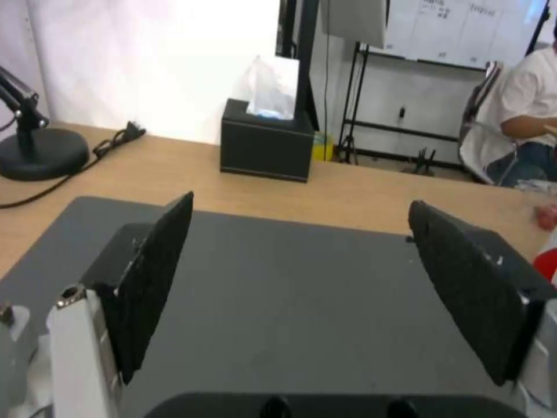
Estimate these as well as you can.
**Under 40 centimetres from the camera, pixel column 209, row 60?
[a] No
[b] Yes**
a

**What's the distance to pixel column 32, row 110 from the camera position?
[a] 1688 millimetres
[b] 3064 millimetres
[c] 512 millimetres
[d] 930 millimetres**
c

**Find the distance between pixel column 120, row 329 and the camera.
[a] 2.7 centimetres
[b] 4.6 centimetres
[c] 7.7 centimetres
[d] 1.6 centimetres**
c

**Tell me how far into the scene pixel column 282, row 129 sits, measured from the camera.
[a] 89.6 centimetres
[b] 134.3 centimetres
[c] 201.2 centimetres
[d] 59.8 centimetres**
d

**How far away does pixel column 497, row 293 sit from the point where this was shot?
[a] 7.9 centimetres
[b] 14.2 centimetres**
a

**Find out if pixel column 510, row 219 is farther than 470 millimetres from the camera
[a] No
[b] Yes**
b

